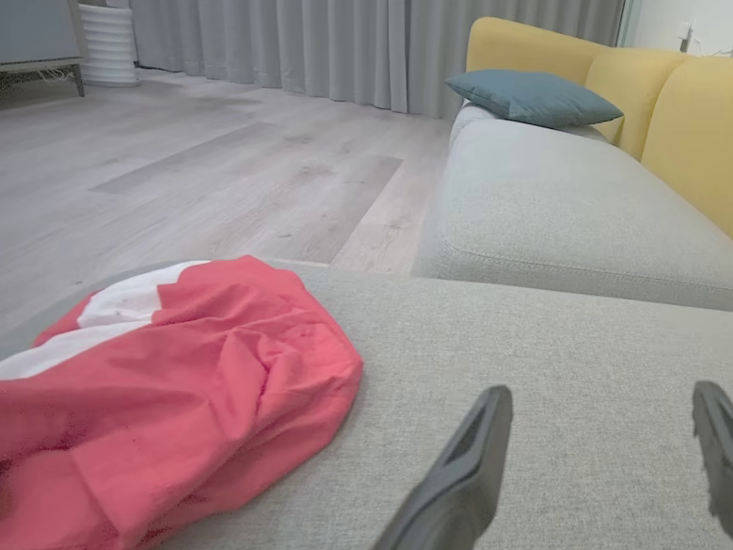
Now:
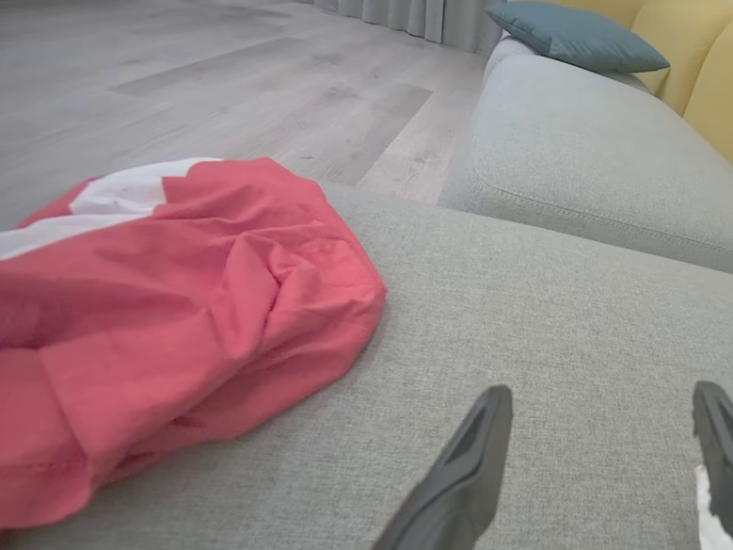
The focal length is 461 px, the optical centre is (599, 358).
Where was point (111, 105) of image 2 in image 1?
[92, 205]
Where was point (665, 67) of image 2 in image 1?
[619, 116]
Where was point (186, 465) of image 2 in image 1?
[197, 536]
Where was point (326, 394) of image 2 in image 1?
[315, 461]
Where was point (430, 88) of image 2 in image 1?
[400, 157]
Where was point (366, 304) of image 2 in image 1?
[345, 379]
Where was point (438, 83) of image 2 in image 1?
[408, 151]
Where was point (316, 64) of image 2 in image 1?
[288, 145]
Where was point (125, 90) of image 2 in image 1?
[105, 189]
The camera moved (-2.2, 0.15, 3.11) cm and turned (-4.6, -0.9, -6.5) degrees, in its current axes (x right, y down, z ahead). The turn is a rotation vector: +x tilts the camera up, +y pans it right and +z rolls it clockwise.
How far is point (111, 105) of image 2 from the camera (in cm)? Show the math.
In image 1: (92, 205)
Lens distortion: too large to triangulate
Depth: about 108.6 cm
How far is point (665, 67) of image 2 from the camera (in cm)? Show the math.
In image 1: (619, 116)
Lens distortion: small
With the camera's turn undone = (619, 116) rotated by (4.6, 0.9, 6.5) degrees = (658, 71)
Disparity in x = 658 - 665 = -7 px, too small to triangulate
Depth: about 161.7 cm
